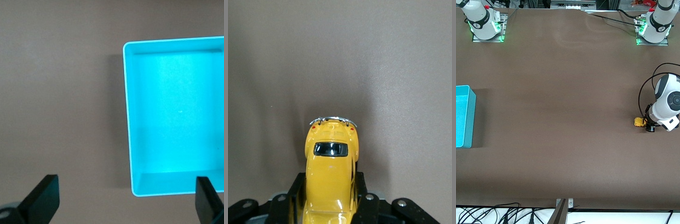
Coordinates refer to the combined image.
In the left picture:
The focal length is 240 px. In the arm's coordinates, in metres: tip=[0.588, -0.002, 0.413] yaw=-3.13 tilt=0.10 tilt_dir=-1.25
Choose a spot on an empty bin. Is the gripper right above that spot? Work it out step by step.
Empty bin: at (185, 114)
Where the gripper would land: (144, 117)
Gap right in the picture ≈ 0.101 m
Gap up in the picture ≈ 0.005 m
Picture right, in the arm's axes = (cos(yaw), sin(yaw)) = (cos(-3.13), sin(-3.13)) = (-1.000, -0.012)
Picture up, in the arm's axes = (-sin(yaw), cos(yaw)) = (0.012, -1.000)
Move = gap right × picture right + gap up × picture up = 0.101 × (-1.000, -0.012) + 0.005 × (0.012, -1.000) = (-0.101, -0.006) m
Goal = tip + move = (0.588, -0.002) + (-0.101, -0.006) = (0.487, -0.008) m
Distance to move = √((-0.101)² + (-0.006)²) = 0.101 m
Lined up (within 0.02 m)? 0.101 ≥ 0.02, so no
